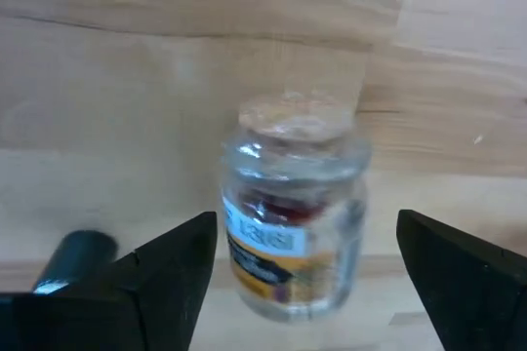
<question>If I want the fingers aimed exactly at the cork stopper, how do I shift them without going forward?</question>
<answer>Left 0.3 inches, then up 1.5 inches</answer>
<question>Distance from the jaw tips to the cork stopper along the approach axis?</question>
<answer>0.2 inches</answer>
